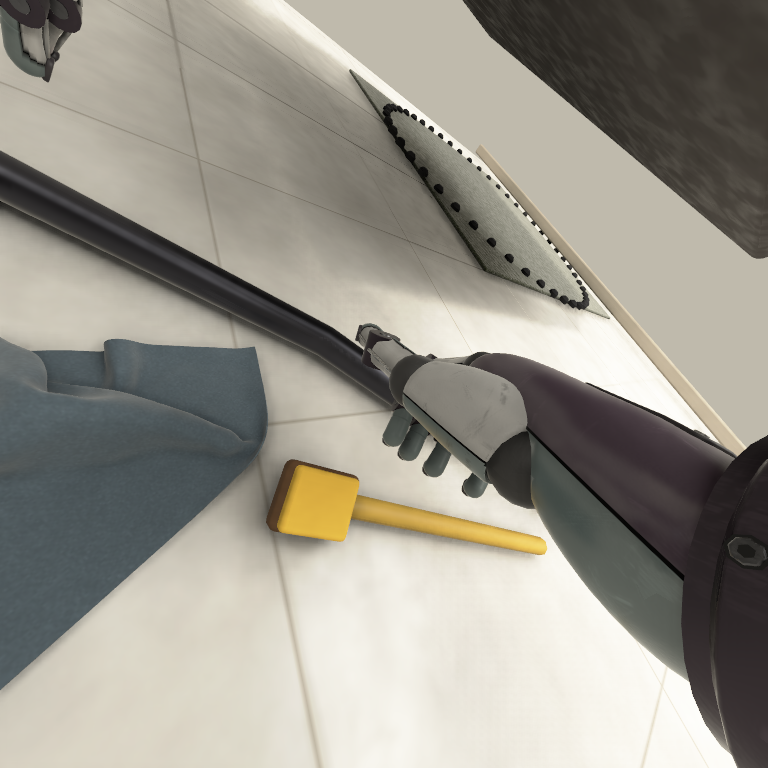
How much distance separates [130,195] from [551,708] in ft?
2.11

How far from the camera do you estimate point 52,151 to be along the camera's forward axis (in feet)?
0.94

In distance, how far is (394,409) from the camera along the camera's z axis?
19.2 cm

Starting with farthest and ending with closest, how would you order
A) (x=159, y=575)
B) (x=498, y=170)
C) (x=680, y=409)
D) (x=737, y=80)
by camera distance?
(x=498, y=170) > (x=680, y=409) > (x=737, y=80) > (x=159, y=575)

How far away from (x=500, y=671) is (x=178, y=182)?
616 millimetres

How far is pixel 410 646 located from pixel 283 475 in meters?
0.17

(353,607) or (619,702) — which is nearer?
(353,607)

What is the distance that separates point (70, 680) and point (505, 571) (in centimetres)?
33.8

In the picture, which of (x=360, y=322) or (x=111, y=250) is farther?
(x=360, y=322)

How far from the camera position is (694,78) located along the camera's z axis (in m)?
0.33

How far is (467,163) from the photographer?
1.74 metres

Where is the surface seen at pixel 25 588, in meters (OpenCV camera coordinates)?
(-0.179, 0.102, 0.148)

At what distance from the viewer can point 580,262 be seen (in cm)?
170.6

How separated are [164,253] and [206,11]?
3.172 feet

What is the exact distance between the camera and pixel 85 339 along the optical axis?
0.22 meters

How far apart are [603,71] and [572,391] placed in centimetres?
78.1

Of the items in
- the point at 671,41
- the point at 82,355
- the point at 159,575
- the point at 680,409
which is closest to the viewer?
the point at 159,575

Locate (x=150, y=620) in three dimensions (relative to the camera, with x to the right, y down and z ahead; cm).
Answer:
(-13.0, 13.2, 16.5)

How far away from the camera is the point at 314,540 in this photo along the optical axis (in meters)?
0.23

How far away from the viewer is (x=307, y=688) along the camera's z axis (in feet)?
0.61

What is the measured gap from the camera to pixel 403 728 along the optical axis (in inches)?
7.92

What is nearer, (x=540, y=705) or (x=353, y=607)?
(x=353, y=607)

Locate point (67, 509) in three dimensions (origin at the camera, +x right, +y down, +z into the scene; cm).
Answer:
(-18.0, 7.1, 16.9)
